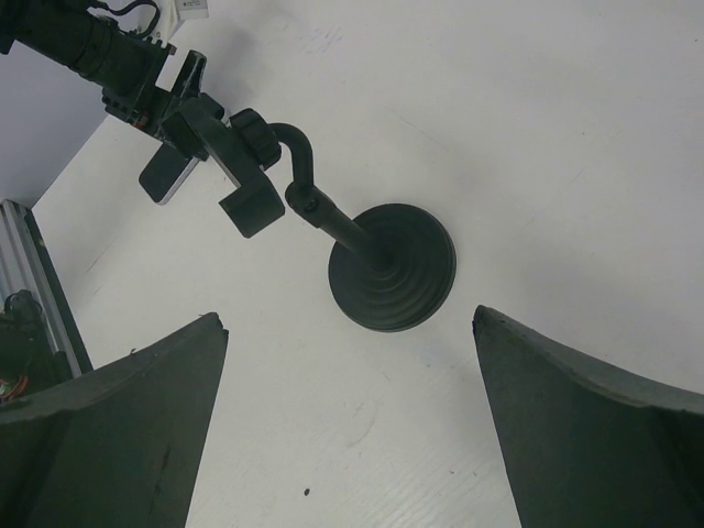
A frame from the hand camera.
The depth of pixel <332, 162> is 43.5 centimetres.
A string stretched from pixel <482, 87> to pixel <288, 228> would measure 22.5 centimetres.
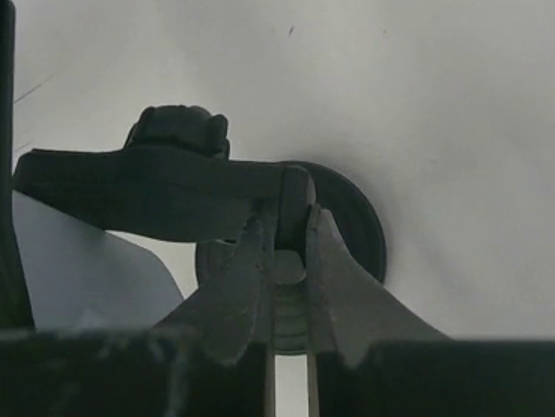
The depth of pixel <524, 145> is 32.9 centimetres.
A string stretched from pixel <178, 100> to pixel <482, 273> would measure 23.2 centimetres.
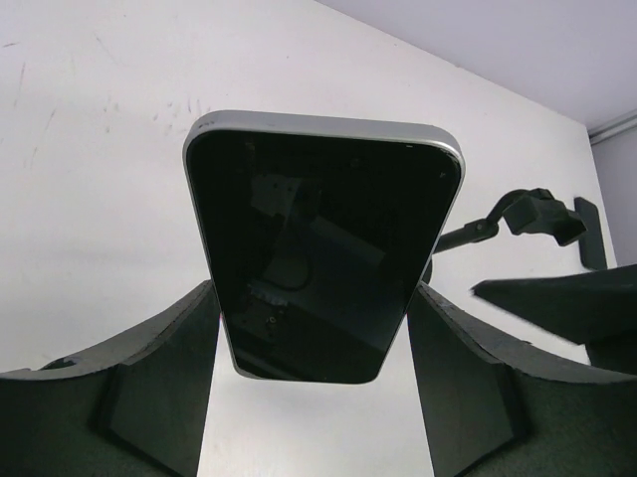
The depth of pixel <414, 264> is 12.4 centimetres.
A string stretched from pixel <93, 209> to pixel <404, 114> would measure 43.2 centimetres.
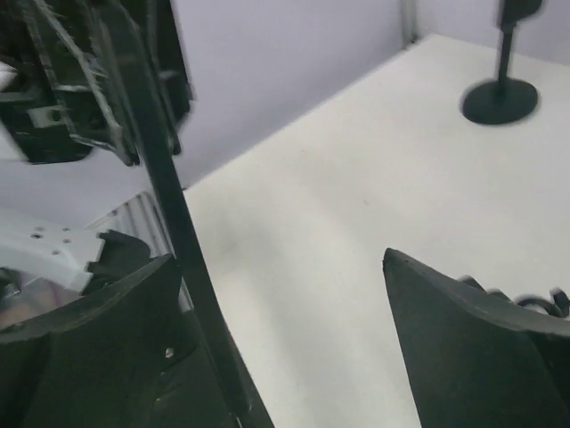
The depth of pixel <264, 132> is 80.9 centimetres.
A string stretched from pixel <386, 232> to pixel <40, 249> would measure 42.6 centimetres.
